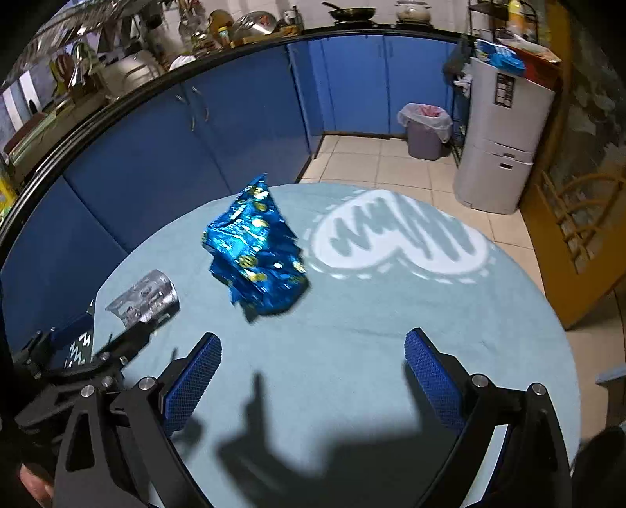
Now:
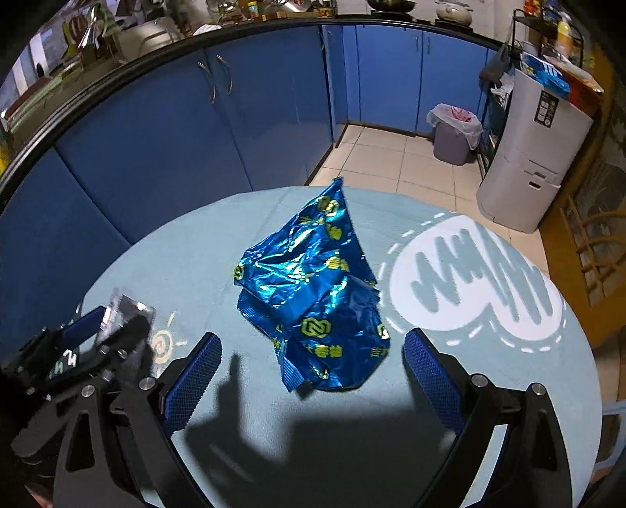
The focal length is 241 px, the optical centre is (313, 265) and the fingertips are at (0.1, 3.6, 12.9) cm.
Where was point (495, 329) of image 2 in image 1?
[406, 265]
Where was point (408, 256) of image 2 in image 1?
[329, 222]
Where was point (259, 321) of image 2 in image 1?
[221, 273]
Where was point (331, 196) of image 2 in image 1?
[257, 185]
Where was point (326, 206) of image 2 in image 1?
[253, 191]
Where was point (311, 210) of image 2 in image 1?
[245, 195]
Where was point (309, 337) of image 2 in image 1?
[245, 268]
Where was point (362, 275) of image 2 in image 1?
[282, 232]
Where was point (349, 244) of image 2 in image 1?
[272, 213]
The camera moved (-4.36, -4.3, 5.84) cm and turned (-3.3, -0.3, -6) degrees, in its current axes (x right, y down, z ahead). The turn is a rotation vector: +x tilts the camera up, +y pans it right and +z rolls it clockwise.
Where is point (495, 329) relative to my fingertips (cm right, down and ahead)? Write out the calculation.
In image 1: (406, 265)
Lens distortion: too large to triangulate
Estimated depth ~ 11.7 cm
Right of the camera ~ 11.6 cm
Down from the camera ~ 4.0 cm
From the fingertips = (right, down, depth) - fingertips = (11.6, 4.0, 11.7) - (0.1, 3.6, 12.9) = (11.5, 0.4, -1.2) cm
Would closing now pinch that exact spot? no
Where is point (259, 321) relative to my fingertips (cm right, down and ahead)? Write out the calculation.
In image 1: (221, 273)
Lens distortion: small
Corrected for the turn = (221, 273) rotated by (3.3, 0.3, 6) degrees = (223, 250)
Shift in y = 250 - 321 = -71 px
Pixels from centre = 250 - 265 = -15 px
Depth = (focal length * move down - pixels from centre * move ahead) / shift = (241 * (-4.3) - (-15) * 5.84) / (-71) = (-1036.3 - (-87.6)) / (-71) = -948.7 / (-71) = 13.4 cm
Right of the camera = (x - centre x) * depth / focal length = (259 - 313) * 13.4 / 241 = -3.0 cm
Down from the camera = (y - centre y) * depth / focal length = (321 - 265) * 13.4 / 241 = 3.1 cm
From the fingertips = (right, down, depth) - fingertips = (-3.0, 3.1, 13.4) - (0.1, 3.6, 12.9) = (-3.1, -0.5, 0.5) cm
Would closing now pinch that exact spot? maybe
